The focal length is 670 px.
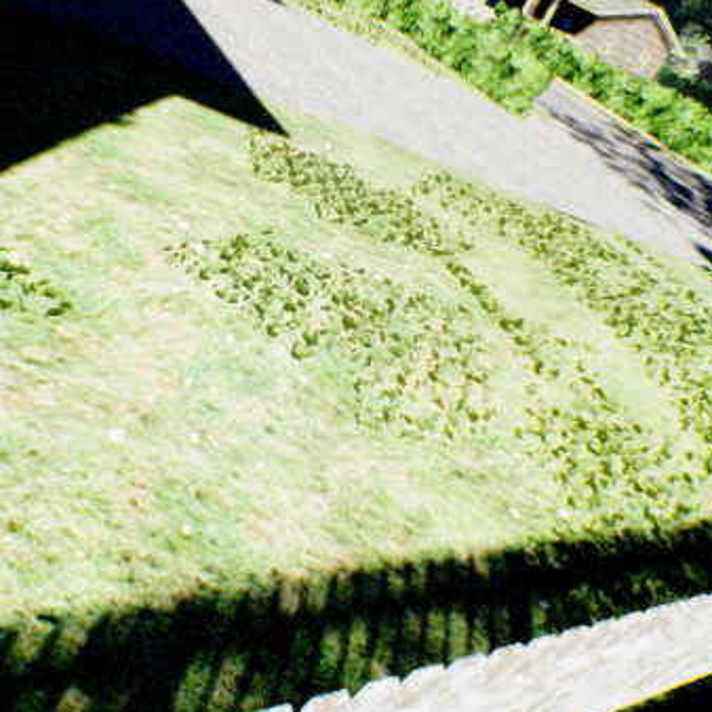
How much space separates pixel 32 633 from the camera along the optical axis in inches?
115

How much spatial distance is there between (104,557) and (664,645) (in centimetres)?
256

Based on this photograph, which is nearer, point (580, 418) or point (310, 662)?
point (310, 662)

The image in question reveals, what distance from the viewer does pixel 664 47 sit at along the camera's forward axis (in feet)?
188

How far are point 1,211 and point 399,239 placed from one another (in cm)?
406

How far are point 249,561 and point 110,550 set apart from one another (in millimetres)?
771

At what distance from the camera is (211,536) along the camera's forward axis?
380cm

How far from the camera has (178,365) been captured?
15.4 feet

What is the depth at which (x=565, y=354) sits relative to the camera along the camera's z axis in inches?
311

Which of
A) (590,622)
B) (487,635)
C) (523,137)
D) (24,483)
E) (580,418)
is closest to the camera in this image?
(24,483)

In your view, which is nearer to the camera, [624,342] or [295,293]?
[295,293]

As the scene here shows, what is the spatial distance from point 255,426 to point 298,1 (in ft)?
66.8

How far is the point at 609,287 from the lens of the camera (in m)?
9.86

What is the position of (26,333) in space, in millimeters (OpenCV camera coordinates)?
(-2120, -151, 4181)

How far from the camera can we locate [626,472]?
21.9 ft

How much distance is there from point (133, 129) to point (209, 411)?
3.49 metres

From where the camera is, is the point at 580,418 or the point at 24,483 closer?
the point at 24,483

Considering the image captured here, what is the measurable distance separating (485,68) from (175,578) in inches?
1022

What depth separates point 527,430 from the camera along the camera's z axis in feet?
21.0

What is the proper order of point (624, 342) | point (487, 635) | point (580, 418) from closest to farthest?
point (487, 635) → point (580, 418) → point (624, 342)

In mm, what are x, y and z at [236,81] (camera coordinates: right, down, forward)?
(-1762, -4061, 9372)

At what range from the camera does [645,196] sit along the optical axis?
23521 millimetres

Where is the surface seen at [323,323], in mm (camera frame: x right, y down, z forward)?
(-272, -280, 5295)
